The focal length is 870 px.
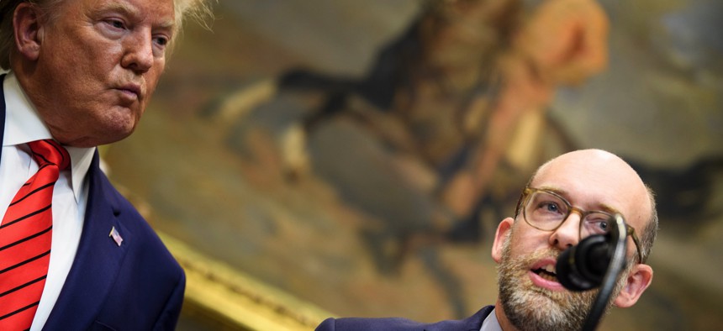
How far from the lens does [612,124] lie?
20.5 ft

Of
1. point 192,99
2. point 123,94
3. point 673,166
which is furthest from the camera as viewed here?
point 192,99

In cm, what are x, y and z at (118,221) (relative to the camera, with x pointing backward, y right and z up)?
(-313, -87, -20)

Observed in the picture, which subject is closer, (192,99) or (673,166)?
(673,166)

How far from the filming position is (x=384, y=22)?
268 inches

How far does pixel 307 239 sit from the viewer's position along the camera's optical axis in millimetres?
6770

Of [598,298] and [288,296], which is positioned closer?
[598,298]

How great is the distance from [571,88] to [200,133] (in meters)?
2.94

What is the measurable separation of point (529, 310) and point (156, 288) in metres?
1.39

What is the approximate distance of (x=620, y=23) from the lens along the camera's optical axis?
621 centimetres

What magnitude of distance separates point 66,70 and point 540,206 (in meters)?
1.58

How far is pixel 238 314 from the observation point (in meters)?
6.22

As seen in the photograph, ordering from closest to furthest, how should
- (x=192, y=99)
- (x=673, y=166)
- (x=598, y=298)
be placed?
(x=598, y=298), (x=673, y=166), (x=192, y=99)

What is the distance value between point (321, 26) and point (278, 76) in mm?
533

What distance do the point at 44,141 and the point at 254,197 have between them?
4.08 meters

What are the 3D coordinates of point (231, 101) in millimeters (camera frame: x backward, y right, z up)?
(-7074, -1052, 521)

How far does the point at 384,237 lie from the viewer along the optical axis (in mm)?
6660

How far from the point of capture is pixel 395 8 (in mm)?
6766

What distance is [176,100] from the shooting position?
7.11 metres

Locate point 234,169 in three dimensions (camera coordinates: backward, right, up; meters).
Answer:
(-6.97, -1.01, -0.03)

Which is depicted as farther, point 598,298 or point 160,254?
point 160,254

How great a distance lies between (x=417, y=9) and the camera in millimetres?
6727

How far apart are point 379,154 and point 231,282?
4.87ft
